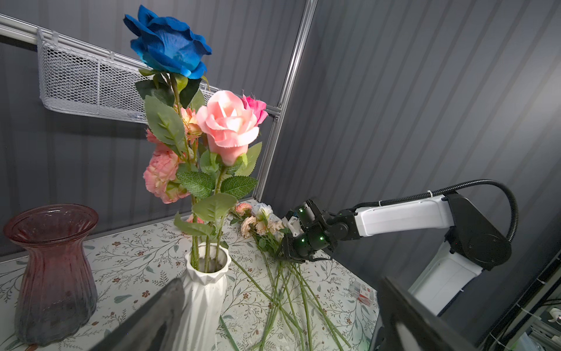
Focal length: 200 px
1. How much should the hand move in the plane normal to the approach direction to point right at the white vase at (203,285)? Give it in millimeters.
Left 114 mm / down 182 mm
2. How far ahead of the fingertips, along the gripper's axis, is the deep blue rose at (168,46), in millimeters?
Around 162 mm
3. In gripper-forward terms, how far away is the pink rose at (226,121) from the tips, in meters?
Around 0.108 m
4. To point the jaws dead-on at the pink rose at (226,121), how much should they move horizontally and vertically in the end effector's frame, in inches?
Left 1.7 in / up 2.0 in
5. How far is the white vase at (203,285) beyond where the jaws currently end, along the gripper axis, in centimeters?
Around 13.5 cm
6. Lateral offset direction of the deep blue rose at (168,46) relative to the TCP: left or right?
Left
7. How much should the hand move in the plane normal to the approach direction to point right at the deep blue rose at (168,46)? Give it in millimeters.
Left 106 mm / up 107 mm
